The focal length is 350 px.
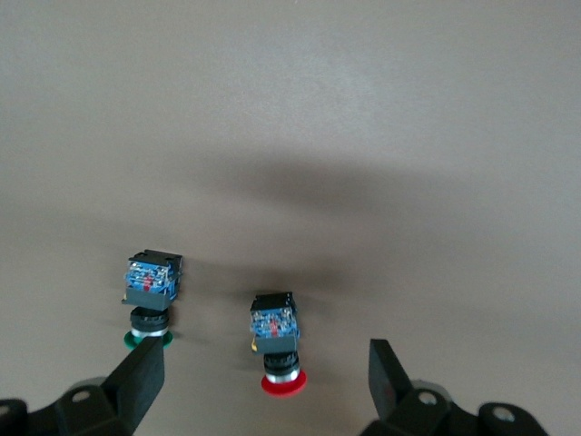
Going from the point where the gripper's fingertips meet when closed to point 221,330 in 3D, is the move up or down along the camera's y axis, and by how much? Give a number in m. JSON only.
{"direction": "down", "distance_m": 0.039}

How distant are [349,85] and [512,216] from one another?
0.159 m

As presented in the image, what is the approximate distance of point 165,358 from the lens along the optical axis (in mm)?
323

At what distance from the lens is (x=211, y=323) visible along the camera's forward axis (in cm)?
31.0

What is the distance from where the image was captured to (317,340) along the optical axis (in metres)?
0.306

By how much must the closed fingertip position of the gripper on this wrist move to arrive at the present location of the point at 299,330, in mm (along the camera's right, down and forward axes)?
(16, 37, 142)

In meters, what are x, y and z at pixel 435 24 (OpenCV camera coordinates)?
(0.098, -0.134, 0.240)

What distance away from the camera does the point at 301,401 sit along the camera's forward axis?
0.324 metres

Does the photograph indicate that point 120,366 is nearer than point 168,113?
Yes

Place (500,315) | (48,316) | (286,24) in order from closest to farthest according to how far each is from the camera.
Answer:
(286,24) < (500,315) < (48,316)

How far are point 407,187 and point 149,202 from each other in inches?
8.10

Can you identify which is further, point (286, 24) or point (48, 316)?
point (48, 316)

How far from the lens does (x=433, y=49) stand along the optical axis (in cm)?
24.4

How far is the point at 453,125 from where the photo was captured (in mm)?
255

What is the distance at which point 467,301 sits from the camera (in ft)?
0.941

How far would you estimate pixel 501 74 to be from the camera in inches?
9.61

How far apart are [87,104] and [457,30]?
27.7cm

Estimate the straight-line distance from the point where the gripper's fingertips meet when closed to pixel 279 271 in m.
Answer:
0.130

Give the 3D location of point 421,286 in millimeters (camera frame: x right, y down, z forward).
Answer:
(105, 55, 287)

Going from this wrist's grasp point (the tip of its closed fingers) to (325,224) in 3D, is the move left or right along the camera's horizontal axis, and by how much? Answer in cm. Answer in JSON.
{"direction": "right", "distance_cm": 3.7}

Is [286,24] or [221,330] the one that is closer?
[286,24]

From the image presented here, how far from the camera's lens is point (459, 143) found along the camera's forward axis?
257 mm

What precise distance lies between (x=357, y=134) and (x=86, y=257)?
0.820 feet

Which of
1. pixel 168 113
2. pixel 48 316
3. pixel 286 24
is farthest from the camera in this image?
pixel 48 316

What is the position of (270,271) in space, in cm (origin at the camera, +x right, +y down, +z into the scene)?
(-1.9, 4.3, 29.4)

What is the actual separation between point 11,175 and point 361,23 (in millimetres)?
303

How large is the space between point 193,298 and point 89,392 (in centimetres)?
20.0
